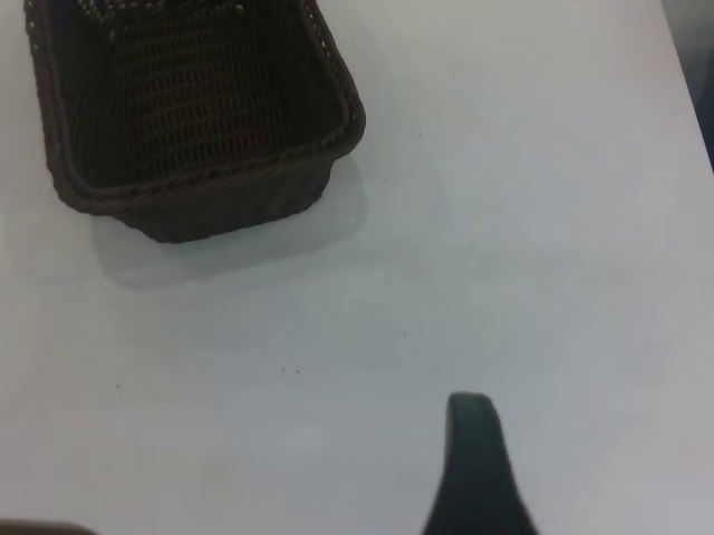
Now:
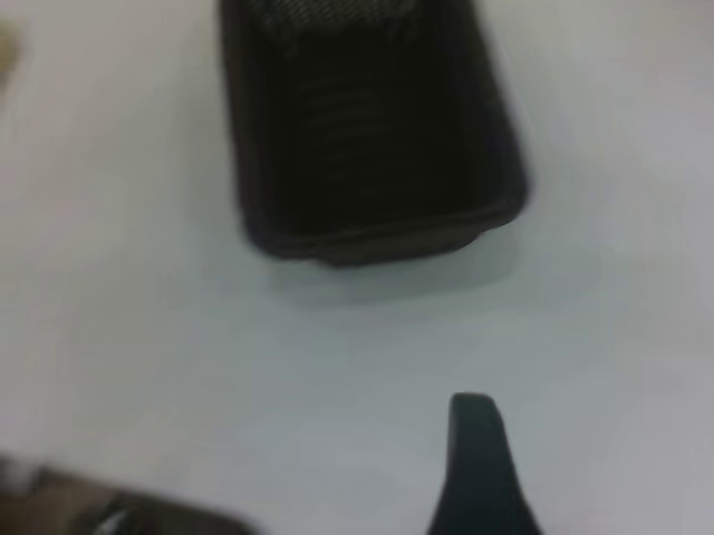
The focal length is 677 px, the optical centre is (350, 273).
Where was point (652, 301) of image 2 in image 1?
[487, 240]
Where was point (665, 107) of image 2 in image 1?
[475, 75]
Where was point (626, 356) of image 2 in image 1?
[471, 292]
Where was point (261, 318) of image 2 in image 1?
[90, 304]
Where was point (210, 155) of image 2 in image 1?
[20, 147]
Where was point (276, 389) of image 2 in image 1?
[112, 375]
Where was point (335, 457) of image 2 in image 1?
[186, 435]
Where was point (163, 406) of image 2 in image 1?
out of view
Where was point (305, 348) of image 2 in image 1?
[143, 328]
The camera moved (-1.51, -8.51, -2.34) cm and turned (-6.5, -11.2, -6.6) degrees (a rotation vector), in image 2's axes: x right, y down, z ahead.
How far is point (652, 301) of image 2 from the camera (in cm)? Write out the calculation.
In image 1: (487, 240)
Lens distortion: small
Corrected for the turn = (487, 240) rotated by (6.5, 11.2, 6.6) degrees = (642, 183)
Shift in y = 183 - 301 = -118 px
Pixels from centre = 183 - 273 = -90 px
Depth = (focal length · move down - pixels from centre · move ahead) / shift = (677 · (-8.51) - (-90) · (-2.34)) / (-118) = (-5761.27 - 210.6) / (-118) = -5971.87 / (-118) = 50.6 cm
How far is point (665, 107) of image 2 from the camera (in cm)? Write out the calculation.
In image 1: (475, 75)
Lens distortion: small
Corrected for the turn = (475, 75) rotated by (6.5, 11.2, 6.6) degrees = (657, -2)
Shift in y = -2 - 107 = -109 px
Pixels from centre = -2 - 273 = -275 px
Depth = (focal length · move down - pixels from centre · move ahead) / shift = (677 · (-8.51) - (-275) · (-2.34)) / (-109) = (-5761.27 - 643.5) / (-109) = -6404.77 / (-109) = 58.8 cm
